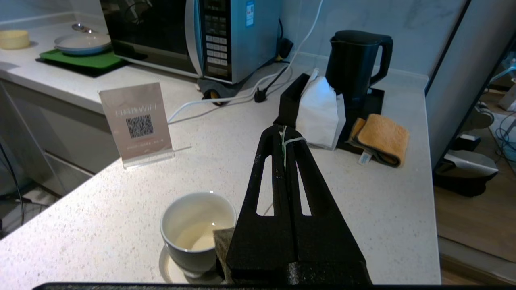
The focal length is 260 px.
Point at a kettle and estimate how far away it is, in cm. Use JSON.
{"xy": [355, 43], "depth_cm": 63.5}
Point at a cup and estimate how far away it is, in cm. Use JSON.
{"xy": [201, 212], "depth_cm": 35.7}
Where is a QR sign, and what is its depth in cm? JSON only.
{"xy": [140, 127], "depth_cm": 49.5}
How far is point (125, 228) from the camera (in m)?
0.406
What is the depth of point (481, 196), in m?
1.657
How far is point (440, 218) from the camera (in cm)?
148.9
